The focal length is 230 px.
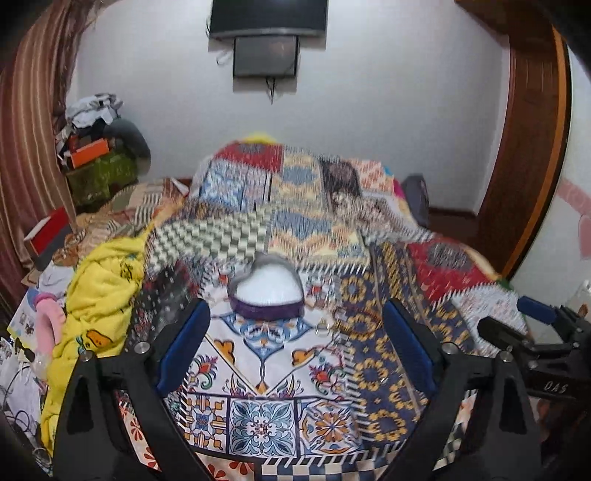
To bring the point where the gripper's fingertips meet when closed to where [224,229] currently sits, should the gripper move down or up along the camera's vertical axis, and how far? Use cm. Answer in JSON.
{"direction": "up", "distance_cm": 5.1}

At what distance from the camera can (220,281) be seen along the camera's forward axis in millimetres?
321

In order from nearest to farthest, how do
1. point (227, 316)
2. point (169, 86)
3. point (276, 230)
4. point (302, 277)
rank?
point (227, 316) < point (302, 277) < point (276, 230) < point (169, 86)

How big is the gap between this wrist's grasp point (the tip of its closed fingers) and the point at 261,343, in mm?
150

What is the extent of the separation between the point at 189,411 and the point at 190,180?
99.0cm

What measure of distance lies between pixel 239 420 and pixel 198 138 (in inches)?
64.86

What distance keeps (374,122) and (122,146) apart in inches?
70.94

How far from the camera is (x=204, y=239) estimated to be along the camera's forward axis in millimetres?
370

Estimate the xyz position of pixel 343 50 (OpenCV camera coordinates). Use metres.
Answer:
(0.305, -1.223, 1.082)

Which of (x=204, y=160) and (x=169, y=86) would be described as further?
(x=169, y=86)

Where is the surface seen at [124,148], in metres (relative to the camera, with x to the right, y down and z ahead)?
(-1.230, -0.643, 1.180)

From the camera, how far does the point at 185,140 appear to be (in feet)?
4.573

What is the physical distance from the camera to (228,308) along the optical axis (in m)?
0.288

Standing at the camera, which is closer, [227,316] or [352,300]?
[227,316]

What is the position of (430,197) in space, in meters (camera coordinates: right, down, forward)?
(1.203, -0.367, 1.757)

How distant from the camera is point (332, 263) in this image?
36.0 cm

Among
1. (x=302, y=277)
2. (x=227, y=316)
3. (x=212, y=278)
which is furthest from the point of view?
(x=302, y=277)

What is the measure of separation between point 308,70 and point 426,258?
4.519 feet

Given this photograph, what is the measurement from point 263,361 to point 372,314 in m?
0.168

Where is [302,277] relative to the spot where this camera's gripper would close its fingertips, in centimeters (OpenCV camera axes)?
(1.0, 2.7, 22.2)

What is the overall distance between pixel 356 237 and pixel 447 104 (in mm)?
1702

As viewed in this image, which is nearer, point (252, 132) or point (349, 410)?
point (349, 410)

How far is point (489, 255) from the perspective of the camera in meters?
1.461

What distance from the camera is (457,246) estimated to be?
1.325 ft

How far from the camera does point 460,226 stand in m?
1.735

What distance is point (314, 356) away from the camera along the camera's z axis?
24.3 cm

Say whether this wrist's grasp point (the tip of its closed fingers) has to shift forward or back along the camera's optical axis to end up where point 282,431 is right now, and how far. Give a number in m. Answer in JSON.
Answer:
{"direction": "forward", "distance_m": 0.029}
